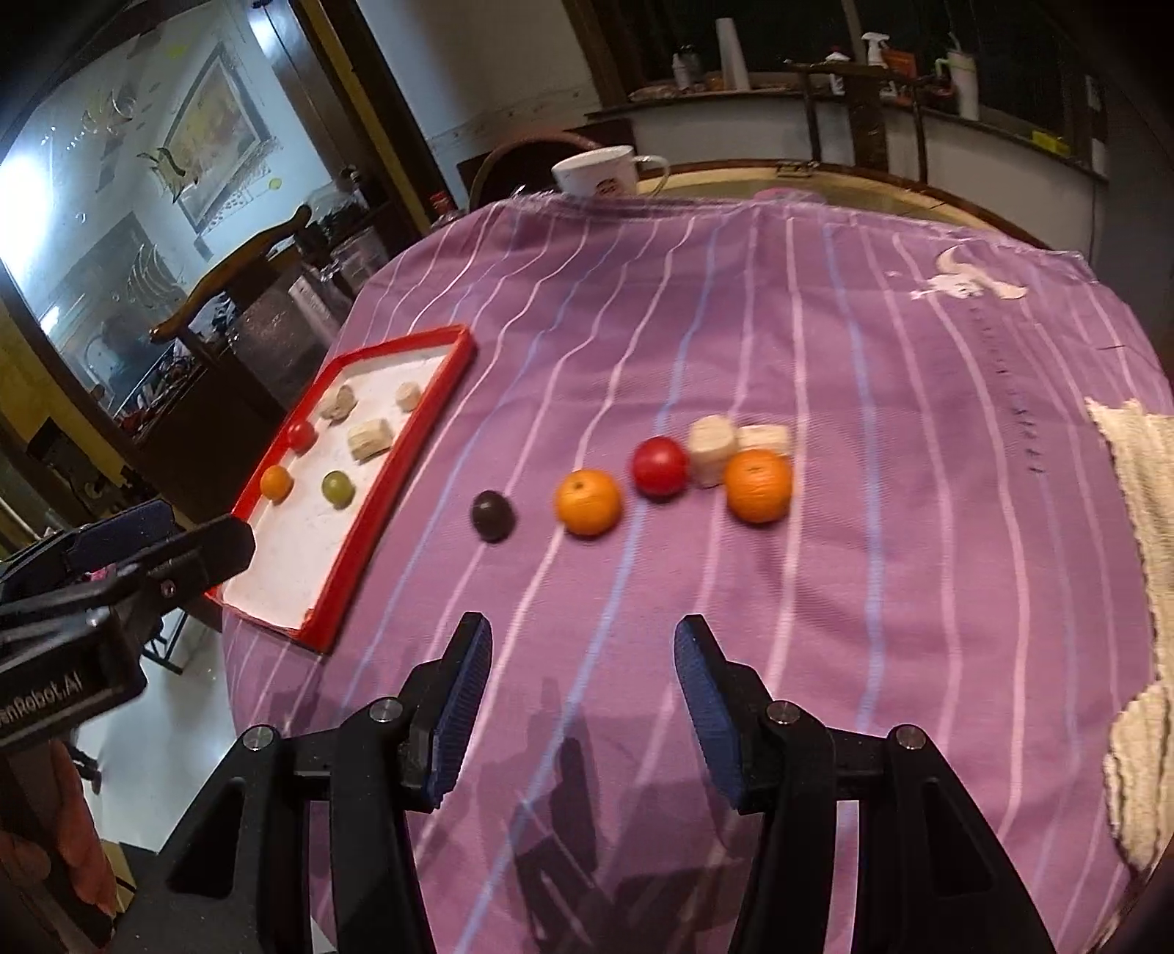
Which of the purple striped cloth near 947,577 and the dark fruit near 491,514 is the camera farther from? I think the dark fruit.
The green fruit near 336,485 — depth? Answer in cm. About 31.3cm.
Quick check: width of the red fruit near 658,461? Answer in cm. I'd put it at 3.0cm.
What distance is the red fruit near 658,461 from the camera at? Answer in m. Around 0.227m.
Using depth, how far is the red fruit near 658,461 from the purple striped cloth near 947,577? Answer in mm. roughly 162mm
